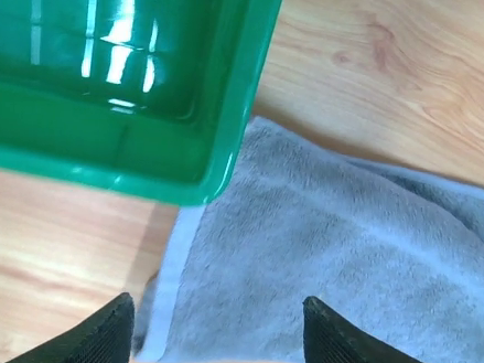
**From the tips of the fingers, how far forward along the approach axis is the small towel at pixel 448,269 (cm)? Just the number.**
9.7

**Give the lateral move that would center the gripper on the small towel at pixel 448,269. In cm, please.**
right 15.6

